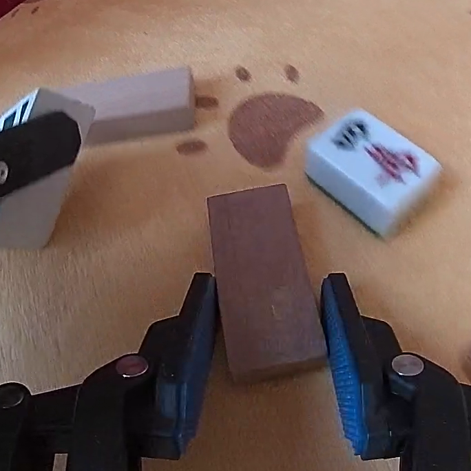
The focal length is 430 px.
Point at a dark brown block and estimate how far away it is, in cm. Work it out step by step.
Location: (264, 291)
Opposite edges: (218, 291), (308, 275)
Span in the image = sqrt((308 - 218)^2 + (291 - 275)^2) = 91 px
Actual span ≈ 2.5 cm
Distance = focal length * actual span / span in the image = 430 * 2.5 / 91 = 11.8 cm
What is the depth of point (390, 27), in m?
0.22
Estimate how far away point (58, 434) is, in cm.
6.0
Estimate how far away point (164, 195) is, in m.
0.16
